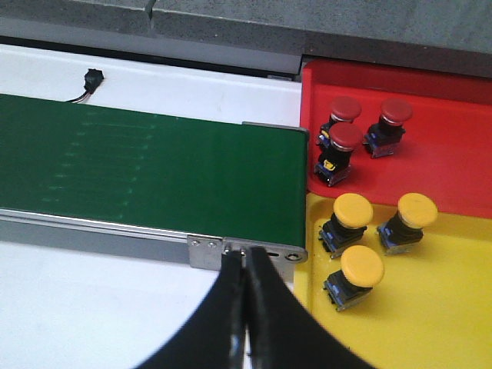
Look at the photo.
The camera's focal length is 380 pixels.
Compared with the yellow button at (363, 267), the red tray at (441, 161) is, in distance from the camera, farther.
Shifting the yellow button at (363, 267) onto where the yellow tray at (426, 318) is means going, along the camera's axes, 7.8 centimeters right, 6.3 centimeters down and 5.0 centimeters forward.
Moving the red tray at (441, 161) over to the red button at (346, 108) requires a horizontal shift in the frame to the left.
